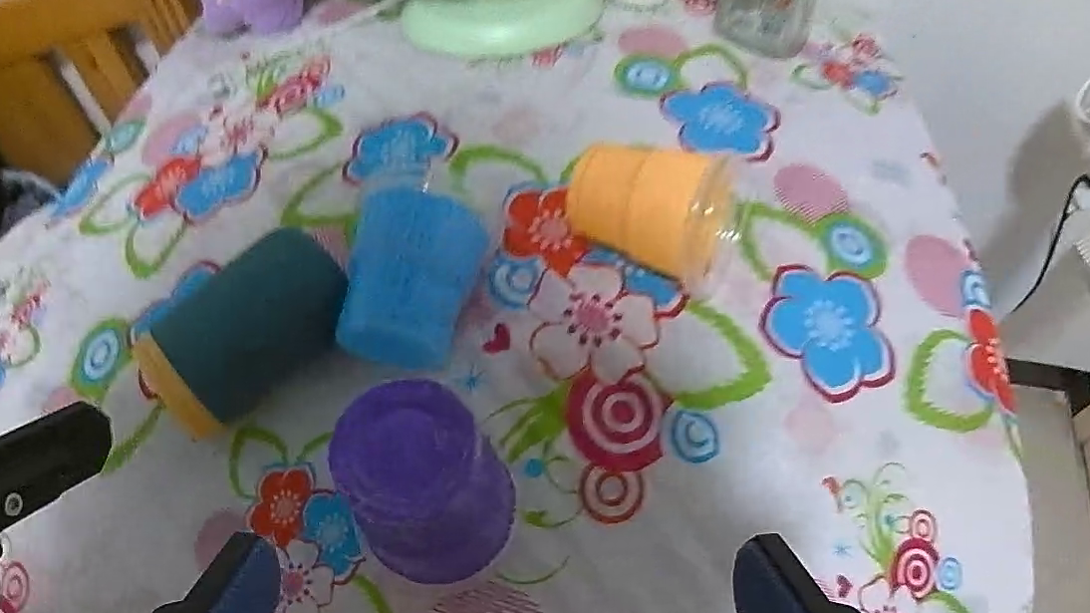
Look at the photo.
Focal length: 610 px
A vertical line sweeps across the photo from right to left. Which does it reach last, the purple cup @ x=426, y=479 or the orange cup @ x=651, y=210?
The purple cup.
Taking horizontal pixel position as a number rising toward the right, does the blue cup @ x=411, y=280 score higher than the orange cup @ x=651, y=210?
No.
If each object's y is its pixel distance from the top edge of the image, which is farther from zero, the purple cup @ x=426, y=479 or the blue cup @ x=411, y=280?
The purple cup.
